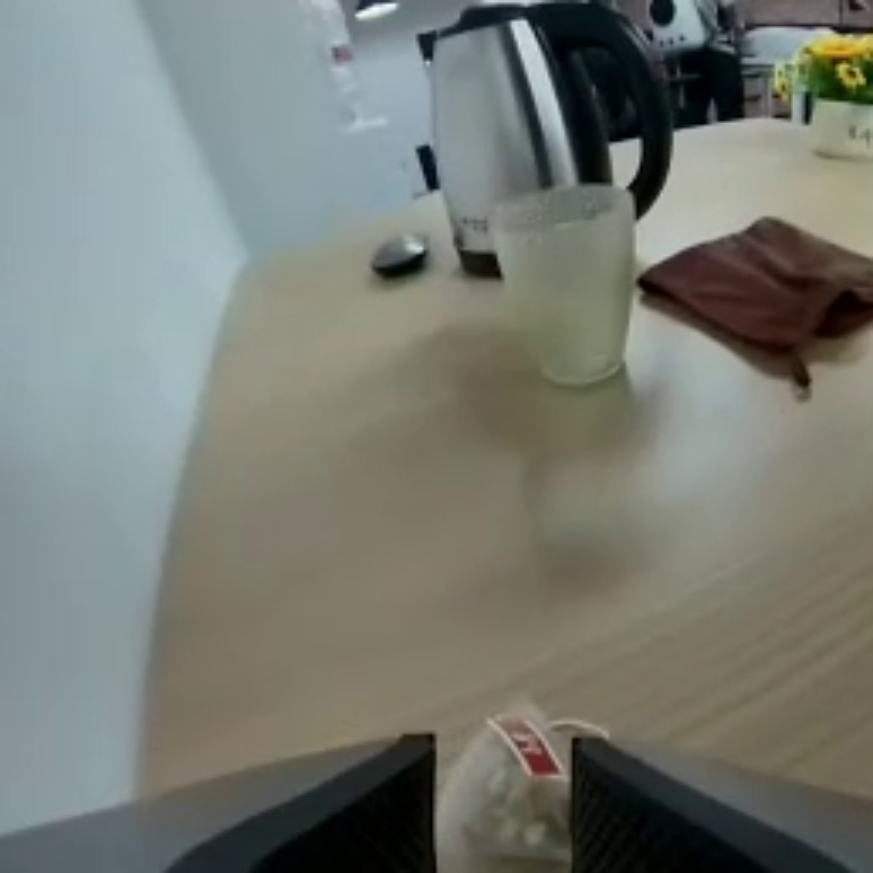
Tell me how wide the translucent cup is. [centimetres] About 6.8 cm.
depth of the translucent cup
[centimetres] About 25.4 cm from the camera.
